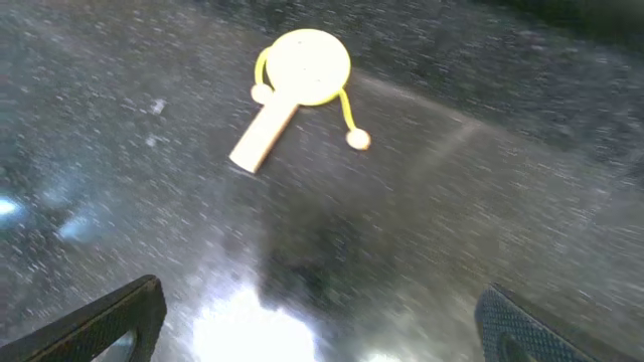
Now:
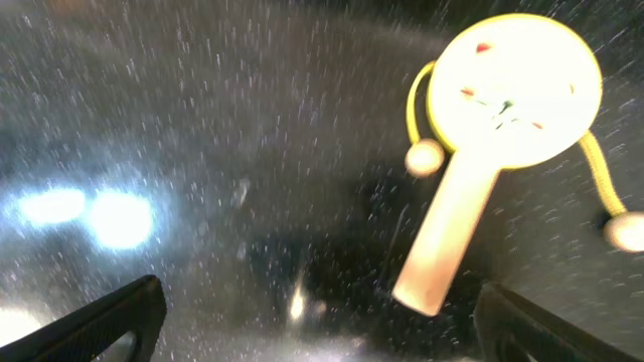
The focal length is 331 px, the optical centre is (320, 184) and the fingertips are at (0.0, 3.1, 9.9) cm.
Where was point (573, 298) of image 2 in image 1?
[330, 176]
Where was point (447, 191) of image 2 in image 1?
[267, 109]
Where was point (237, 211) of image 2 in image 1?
[153, 117]
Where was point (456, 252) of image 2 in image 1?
[268, 141]
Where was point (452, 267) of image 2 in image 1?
[264, 148]
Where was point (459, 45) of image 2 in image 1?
[285, 39]
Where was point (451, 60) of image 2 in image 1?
[281, 46]
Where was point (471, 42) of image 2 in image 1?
[291, 38]
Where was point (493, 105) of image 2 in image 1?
[298, 69]
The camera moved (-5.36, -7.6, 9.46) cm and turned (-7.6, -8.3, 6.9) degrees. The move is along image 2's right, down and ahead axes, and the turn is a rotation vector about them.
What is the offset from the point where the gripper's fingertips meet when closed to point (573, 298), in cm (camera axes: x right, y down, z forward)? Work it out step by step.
Match in image 1: (330, 176)
Lens distortion: small
With the camera's turn undone = (330, 176) rotated by (7.6, 8.3, -6.9) degrees = (375, 127)
Parallax in x = 375 − 573 = -198 px
Pixels from centre = 375 − 320 = 55 px
Depth = (focal length × move right − pixels from centre × move ahead) ÷ parallax = (331 × (-5.36) − 55 × 9.46) ÷ (-198) = (-1774.16 − 520.3) ÷ (-198) = -2294.46 ÷ (-198) = 11.6 cm
Right of the camera = (x − centre x) × depth ÷ focal length = (573 − 320) × 11.6 ÷ 331 = 8.9 cm
Down from the camera = (y − centre y) × depth ÷ focal length = (298 − 184) × 11.6 ÷ 331 = 4.0 cm
Offset = (right, down, depth) − fingertips = (8.9, 4.0, 11.6) − (0.0, 3.1, 9.9) = (8.9, 0.9, 1.7) cm
Would closing now pinch that exact spot? no
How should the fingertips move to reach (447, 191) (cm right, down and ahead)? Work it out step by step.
Match in image 1: (267, 109)
Lens distortion: small
With the camera's turn undone = (267, 109) rotated by (7.6, 8.3, -6.9) degrees = (303, 67)
Parallax in x = 303 − 447 = -144 px
Pixels from centre = 303 − 320 = -17 px
Depth = (focal length × move right − pixels from centre × move ahead) ÷ parallax = (331 × (-5.36) − (-17) × 9.46) ÷ (-144) = (-1774.16 − (-160.82)) ÷ (-144) = -1613.34 ÷ (-144) = 11.2 cm
Right of the camera = (x − centre x) × depth ÷ focal length = (447 − 320) × 11.2 ÷ 331 = 4.3 cm
Down from the camera = (y − centre y) × depth ÷ focal length = (191 − 184) × 11.2 ÷ 331 = 0.2 cm
Offset = (right, down, depth) − fingertips = (4.3, 0.2, 11.2) − (0.0, 3.1, 9.9) = (4.3, -2.9, 1.3) cm
Would closing now pinch that exact spot? no
